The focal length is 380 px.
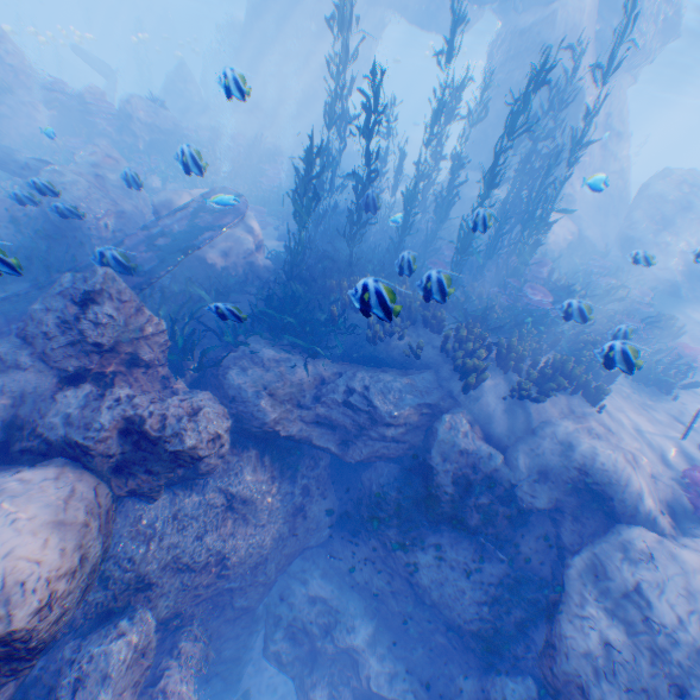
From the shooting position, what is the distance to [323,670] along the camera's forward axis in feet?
29.5

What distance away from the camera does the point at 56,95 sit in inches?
641

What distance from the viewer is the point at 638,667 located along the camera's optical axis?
5287 mm

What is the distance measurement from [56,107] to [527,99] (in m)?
18.8

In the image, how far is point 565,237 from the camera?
17.7m

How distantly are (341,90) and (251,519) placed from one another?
35.5ft

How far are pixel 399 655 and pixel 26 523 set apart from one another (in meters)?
9.04

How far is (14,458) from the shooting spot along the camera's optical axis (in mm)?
5574

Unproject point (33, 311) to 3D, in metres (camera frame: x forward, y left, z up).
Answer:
(5.60, 4.60, 0.55)

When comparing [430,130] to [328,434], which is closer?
[328,434]

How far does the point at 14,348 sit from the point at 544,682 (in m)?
9.54

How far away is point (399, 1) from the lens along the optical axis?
2180cm

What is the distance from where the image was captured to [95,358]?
5.72m

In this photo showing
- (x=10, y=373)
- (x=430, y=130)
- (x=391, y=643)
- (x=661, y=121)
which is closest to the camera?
(x=10, y=373)

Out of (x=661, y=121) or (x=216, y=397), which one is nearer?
(x=216, y=397)

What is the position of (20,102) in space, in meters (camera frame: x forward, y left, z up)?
(16.02, 13.58, 10.19)

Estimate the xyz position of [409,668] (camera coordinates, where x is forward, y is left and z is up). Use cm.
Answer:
(907, -145, -772)

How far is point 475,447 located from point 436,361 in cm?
225

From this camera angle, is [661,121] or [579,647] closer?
[579,647]

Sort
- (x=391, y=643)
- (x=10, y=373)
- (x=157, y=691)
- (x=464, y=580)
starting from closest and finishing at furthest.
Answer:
1. (x=10, y=373)
2. (x=157, y=691)
3. (x=464, y=580)
4. (x=391, y=643)

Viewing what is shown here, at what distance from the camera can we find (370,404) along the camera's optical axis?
26.5ft

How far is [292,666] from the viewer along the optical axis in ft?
30.4

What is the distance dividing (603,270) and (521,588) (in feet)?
43.8
